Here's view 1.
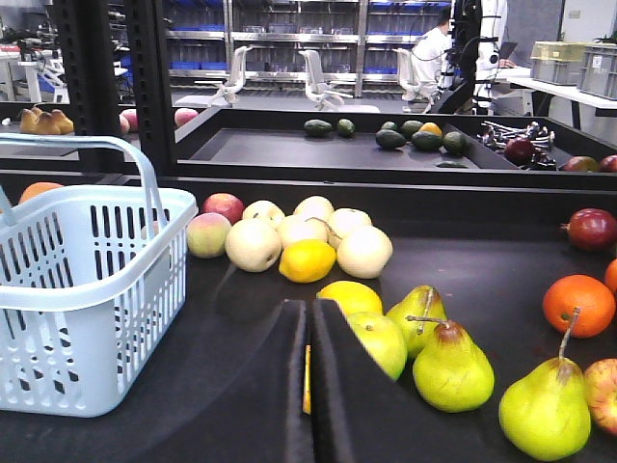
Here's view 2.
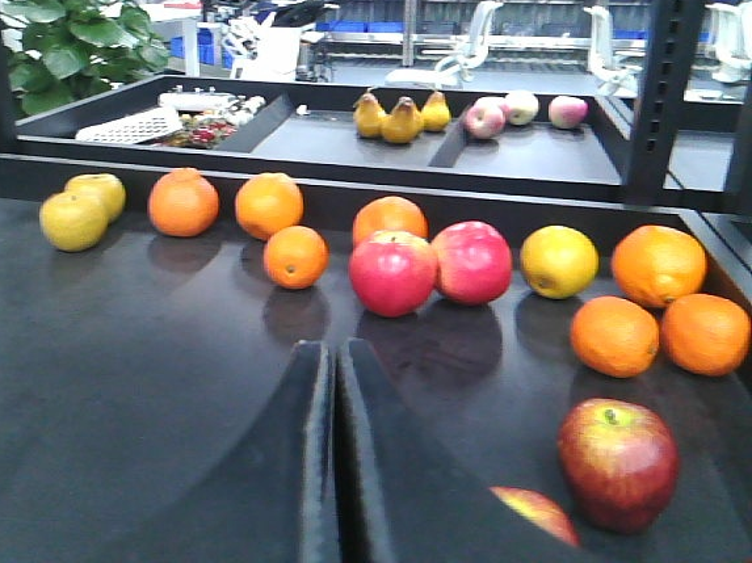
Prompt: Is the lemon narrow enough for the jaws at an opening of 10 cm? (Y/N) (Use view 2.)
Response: Y

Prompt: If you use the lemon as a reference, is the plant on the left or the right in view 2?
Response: left

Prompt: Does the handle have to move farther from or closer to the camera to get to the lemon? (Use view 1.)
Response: farther

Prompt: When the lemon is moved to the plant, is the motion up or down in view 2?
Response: up

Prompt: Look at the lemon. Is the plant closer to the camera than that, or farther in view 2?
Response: farther

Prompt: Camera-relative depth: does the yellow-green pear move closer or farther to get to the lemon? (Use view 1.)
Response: farther

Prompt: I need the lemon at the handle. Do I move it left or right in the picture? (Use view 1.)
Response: left

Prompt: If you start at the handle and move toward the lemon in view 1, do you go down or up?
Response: down

